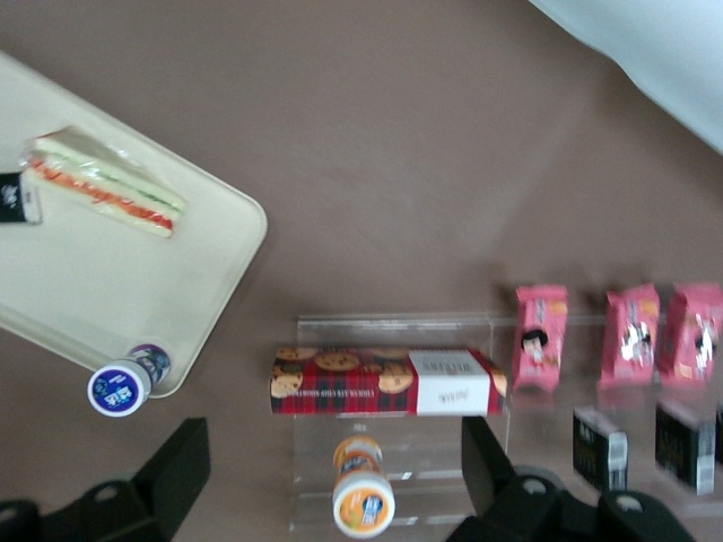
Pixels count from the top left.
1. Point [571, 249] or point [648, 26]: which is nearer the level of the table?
point [571, 249]
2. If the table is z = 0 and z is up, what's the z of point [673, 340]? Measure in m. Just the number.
0.05
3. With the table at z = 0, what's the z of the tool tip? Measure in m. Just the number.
0.37
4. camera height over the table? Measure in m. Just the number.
0.52
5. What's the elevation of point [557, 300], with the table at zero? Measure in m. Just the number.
0.06
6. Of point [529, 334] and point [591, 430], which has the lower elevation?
point [529, 334]
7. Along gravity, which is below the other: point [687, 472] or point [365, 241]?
point [365, 241]
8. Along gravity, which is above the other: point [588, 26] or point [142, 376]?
point [142, 376]
